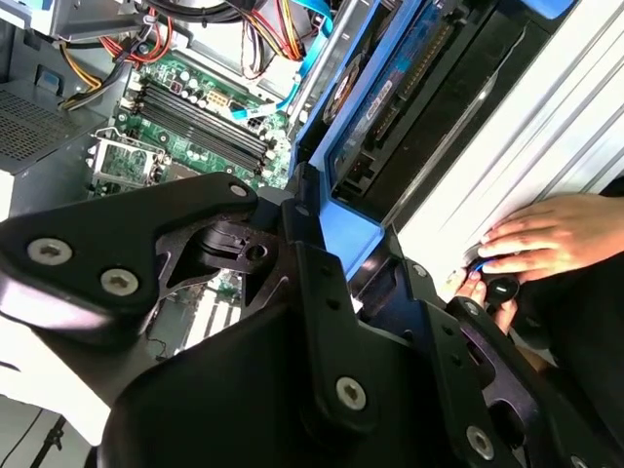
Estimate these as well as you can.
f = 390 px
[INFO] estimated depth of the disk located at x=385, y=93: 14 cm
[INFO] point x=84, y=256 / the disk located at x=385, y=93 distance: 11 cm
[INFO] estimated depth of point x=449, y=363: 8 cm
